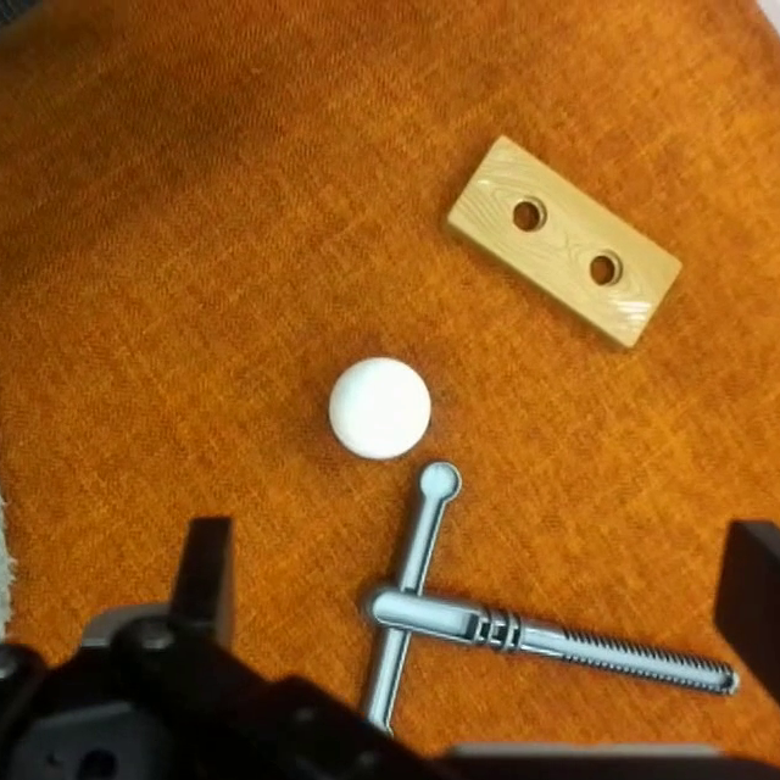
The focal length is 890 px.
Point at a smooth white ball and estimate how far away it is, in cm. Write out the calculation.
Pixel: (378, 410)
Endpoints: (329, 408), (430, 408)
Size in the image = 430 - 329 = 101 px
Physical size ≈ 3.7 cm
Depth = focal length × physical size / size in the image = 890 × 3.7 / 101 = 32.6 cm
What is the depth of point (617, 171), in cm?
36.1
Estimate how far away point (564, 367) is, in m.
0.358
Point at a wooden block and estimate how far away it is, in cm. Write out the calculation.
Pixel: (529, 217)
Endpoints: (473, 178), (657, 306)
Size in the image = √((657 - 473)² + (306 - 178)²) = 224 px
Physical size ≈ 8.8 cm
Depth = focal length × physical size / size in the image = 890 × 8.8 / 224 = 35.0 cm
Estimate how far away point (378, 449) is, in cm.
33.0
